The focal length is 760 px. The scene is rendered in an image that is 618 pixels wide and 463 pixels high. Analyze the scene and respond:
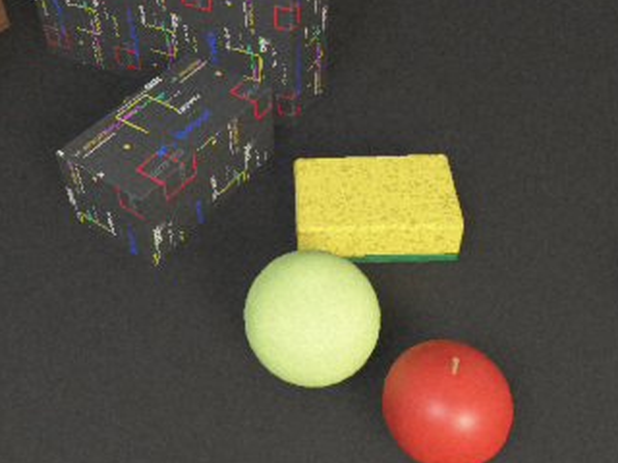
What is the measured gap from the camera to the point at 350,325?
1.245 ft

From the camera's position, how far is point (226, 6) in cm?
51.0

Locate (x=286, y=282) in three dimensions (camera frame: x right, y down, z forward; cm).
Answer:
(-1.2, 2.5, 38.3)

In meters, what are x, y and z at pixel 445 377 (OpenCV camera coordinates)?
(0.061, 0.066, 0.363)

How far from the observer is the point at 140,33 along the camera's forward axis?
567 millimetres

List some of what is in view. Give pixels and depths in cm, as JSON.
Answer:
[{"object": "box", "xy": [168, 155], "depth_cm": 45.8}]

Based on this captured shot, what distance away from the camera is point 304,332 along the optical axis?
37.5 cm

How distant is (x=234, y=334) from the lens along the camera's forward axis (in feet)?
1.458

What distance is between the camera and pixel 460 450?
35.9cm

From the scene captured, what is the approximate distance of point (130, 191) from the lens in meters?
0.437

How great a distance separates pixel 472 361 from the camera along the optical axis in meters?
0.370
